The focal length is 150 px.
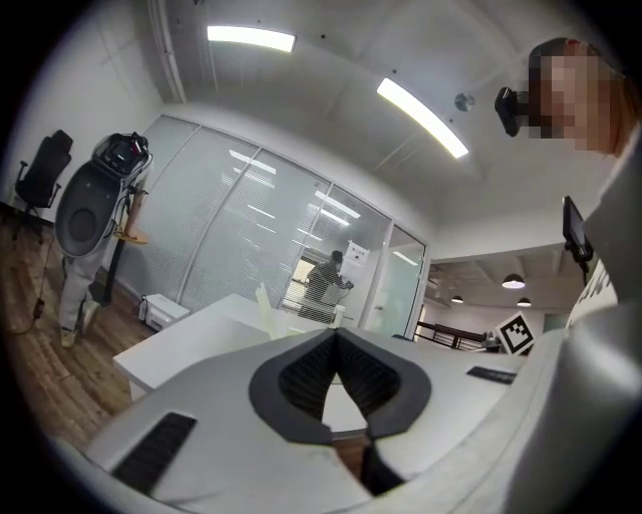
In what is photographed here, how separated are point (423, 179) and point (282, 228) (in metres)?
2.756

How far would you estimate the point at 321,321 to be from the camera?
1.730 m

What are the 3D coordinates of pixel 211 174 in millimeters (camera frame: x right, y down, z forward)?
(-1393, -964, 1423)

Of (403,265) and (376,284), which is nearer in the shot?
(376,284)

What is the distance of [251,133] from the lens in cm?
161.2

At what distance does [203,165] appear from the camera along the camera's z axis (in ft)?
4.552

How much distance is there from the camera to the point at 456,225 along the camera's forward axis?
2.167m

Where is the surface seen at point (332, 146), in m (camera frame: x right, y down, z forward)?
(0.078, -1.629, 1.983)

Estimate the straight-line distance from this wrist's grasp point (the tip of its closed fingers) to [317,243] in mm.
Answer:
1696

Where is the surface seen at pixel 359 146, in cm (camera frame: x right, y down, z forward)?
(52.6, -177.1, 213.0)

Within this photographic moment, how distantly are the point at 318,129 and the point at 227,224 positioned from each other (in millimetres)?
1927

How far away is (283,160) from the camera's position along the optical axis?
5.693ft

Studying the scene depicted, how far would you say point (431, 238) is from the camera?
98.12 inches

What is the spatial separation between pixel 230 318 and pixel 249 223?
1231 millimetres

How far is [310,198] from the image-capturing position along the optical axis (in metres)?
1.811

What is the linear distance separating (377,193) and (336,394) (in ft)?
7.787

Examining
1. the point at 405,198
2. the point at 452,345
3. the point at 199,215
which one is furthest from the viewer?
the point at 405,198

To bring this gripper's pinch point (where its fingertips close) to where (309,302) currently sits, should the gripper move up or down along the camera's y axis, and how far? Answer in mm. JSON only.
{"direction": "down", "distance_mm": 509}

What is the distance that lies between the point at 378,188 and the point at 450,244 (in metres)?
1.596

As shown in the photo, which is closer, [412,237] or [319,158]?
[319,158]

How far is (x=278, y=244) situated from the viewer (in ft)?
5.376

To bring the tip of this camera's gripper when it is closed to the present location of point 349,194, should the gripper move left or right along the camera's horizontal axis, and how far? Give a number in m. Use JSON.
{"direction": "right", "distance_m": 0.299}

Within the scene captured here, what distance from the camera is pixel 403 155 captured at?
6.879ft

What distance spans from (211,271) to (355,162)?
2415 millimetres

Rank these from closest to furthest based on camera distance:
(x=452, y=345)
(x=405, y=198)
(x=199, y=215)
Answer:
(x=199, y=215) < (x=452, y=345) < (x=405, y=198)

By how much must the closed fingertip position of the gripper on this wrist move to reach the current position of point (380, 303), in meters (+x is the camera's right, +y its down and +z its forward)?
(0.759, 0.656, 1.939)
